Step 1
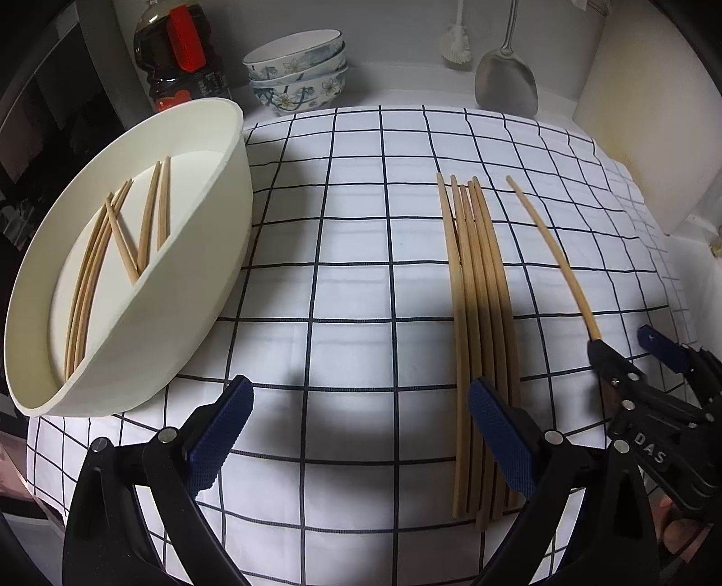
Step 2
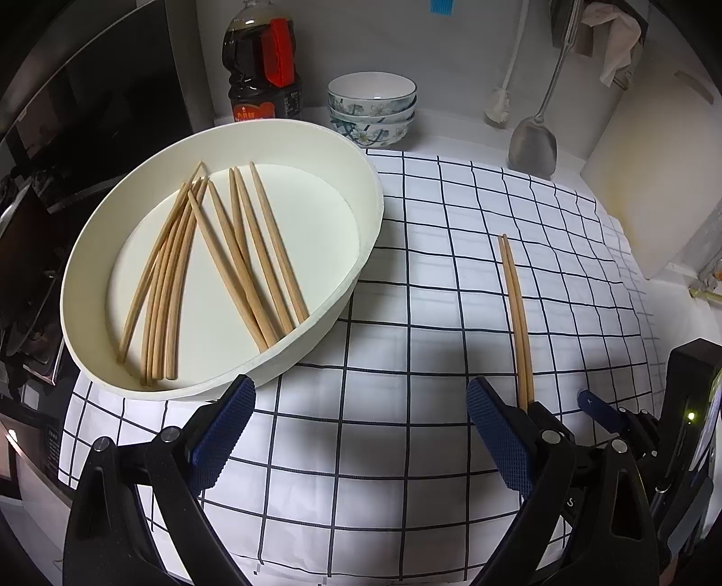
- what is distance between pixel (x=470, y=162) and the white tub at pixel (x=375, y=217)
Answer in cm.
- about 24.8 centimeters
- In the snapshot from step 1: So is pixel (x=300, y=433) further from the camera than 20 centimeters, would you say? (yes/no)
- no
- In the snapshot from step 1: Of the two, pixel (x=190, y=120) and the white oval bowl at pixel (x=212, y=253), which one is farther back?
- pixel (x=190, y=120)
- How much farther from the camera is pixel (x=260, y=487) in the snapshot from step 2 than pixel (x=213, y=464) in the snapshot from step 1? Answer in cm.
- 8.1 centimeters
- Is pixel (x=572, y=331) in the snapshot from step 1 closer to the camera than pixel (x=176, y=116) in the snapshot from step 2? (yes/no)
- yes
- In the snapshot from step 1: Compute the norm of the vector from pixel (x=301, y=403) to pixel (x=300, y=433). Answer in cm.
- about 1.6 centimeters
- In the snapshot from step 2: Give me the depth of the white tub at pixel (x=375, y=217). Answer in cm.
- about 16.7 centimeters
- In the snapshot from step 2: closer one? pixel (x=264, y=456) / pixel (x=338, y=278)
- pixel (x=264, y=456)
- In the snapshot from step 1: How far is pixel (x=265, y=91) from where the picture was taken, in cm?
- about 22.1 centimeters
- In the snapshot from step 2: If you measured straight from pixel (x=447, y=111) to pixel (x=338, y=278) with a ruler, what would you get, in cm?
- about 37.1 centimeters
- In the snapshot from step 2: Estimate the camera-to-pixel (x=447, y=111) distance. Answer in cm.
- about 36.4 centimeters
